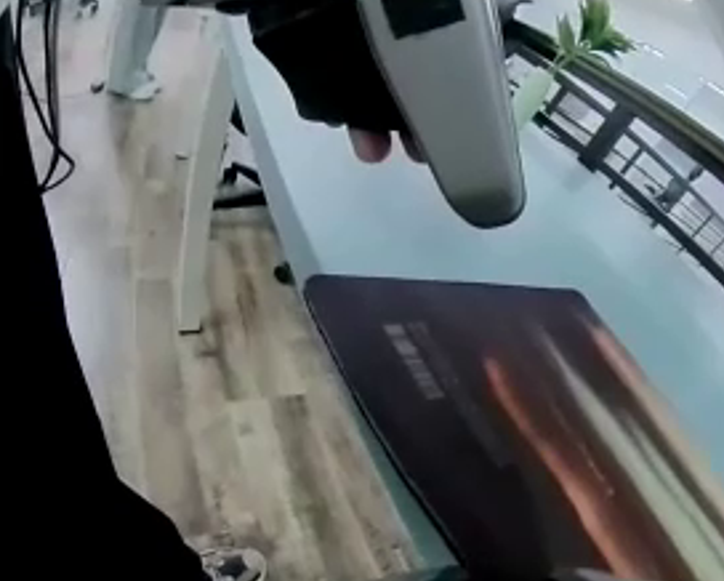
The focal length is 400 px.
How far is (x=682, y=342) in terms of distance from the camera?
0.29m

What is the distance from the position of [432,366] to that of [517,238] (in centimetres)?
18.4

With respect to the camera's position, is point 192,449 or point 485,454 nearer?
point 485,454

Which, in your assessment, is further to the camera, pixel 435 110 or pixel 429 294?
pixel 429 294

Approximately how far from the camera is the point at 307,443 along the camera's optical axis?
93.2 cm

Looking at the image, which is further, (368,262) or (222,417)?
(222,417)

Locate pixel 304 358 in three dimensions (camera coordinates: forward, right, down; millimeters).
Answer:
(1146, -161, 183)

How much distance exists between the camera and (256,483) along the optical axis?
2.702 ft

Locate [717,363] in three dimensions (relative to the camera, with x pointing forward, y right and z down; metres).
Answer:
(0.288, 0.344, 0.060)

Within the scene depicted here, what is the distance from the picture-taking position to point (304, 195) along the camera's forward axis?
220 millimetres

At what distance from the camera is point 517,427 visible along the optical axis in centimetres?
13.7

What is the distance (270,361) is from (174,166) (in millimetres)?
1067

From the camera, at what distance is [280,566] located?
69.4 cm

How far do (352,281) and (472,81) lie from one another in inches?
3.69

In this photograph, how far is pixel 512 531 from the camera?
101 mm

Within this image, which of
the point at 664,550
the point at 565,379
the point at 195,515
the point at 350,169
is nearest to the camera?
the point at 664,550

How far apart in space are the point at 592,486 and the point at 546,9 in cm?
773.8

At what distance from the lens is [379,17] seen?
0.338 ft

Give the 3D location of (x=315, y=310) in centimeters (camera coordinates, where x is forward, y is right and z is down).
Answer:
(15.4, -1.7, 0.7)

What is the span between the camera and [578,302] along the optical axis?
249 millimetres

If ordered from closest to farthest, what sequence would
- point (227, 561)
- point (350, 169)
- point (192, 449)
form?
point (350, 169) < point (227, 561) < point (192, 449)

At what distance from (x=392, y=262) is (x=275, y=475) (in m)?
0.79

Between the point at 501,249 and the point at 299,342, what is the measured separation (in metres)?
0.98
